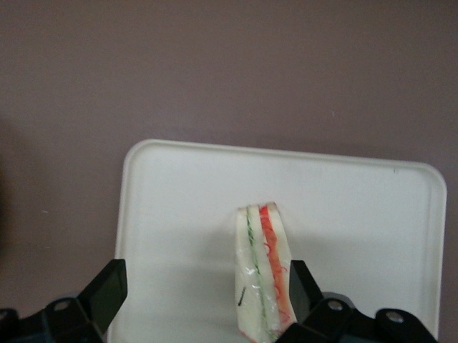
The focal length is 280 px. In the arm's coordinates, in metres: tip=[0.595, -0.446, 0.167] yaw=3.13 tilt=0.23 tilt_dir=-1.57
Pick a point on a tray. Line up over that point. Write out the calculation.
Tray: pixel (179, 214)
Going straight down, the gripper lands at: (220, 228)
Error right in the picture ≈ -0.047 m
Error up in the picture ≈ 0.017 m
Picture right, in the arm's axes = (cos(yaw), sin(yaw)) = (cos(3.13), sin(3.13)) = (-1.000, 0.012)
Picture up, in the arm's axes = (-sin(yaw), cos(yaw)) = (-0.012, -1.000)
Move = error right × picture right + error up × picture up = -0.047 × (-1.000, 0.012) + 0.017 × (-0.012, -1.000) = (0.047, -0.018) m
Goal = tip + move = (0.595, -0.446) + (0.047, -0.018) = (0.642, -0.464) m
Length of the move = √(0.047² + (-0.018)²) = 0.050 m
Lined up already (within 0.02 m)? 0.050 ≥ 0.02, so no
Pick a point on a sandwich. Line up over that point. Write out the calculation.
Sandwich: pixel (260, 276)
Going straight down, the gripper lands at: (220, 228)
Error right in the picture ≈ 0.042 m
Error up in the picture ≈ -0.044 m
Picture right, in the arm's axes = (cos(yaw), sin(yaw)) = (cos(3.13), sin(3.13)) = (-1.000, 0.012)
Picture up, in the arm's axes = (-sin(yaw), cos(yaw)) = (-0.012, -1.000)
Move = error right × picture right + error up × picture up = 0.042 × (-1.000, 0.012) + (-0.044) × (-0.012, -1.000) = (-0.041, 0.045) m
Goal = tip + move = (0.595, -0.446) + (-0.041, 0.045) = (0.554, -0.401) m
Length of the move = √((-0.041)² + 0.045²) = 0.061 m
Lined up already (within 0.02 m)? 0.061 ≥ 0.02, so no
